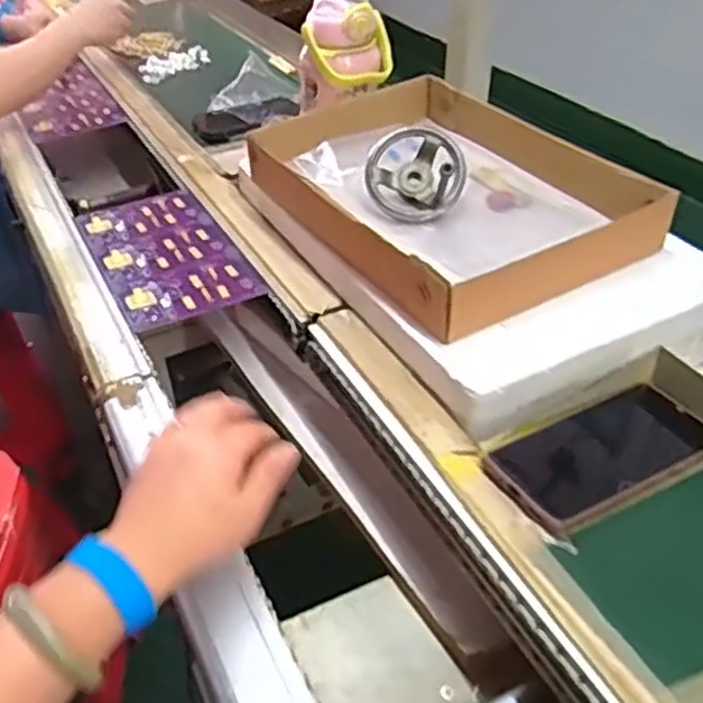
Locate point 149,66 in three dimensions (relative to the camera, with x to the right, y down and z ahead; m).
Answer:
(-0.350, -0.490, 1.266)

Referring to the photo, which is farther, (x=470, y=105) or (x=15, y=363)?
(x=15, y=363)

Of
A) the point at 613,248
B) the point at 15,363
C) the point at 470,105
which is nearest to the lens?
the point at 613,248

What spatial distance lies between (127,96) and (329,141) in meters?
0.492

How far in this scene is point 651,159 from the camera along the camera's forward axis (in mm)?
1905

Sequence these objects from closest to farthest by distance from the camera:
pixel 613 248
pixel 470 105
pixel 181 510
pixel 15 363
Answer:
pixel 181 510, pixel 613 248, pixel 470 105, pixel 15 363

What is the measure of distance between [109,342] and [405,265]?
277 mm

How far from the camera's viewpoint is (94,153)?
129.0 cm

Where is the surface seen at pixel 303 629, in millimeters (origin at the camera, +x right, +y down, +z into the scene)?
(-39, 219, 581)

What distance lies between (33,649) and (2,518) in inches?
23.60

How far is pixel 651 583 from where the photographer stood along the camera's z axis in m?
0.531

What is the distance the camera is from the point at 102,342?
0.666 metres

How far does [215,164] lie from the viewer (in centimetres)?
95.1

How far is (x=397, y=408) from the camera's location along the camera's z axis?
1.995ft

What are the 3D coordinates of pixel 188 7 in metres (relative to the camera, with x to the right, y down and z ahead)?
(-0.371, -0.778, 1.675)

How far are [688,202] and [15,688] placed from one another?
1946 mm

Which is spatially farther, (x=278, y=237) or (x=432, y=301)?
(x=278, y=237)

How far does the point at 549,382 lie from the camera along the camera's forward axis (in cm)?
59.9

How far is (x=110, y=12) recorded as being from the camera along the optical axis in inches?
46.98

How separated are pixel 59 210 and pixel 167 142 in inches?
7.98

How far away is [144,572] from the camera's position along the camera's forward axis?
40.4cm

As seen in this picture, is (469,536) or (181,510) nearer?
(181,510)

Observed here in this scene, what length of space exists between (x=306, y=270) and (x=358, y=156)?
16.5cm
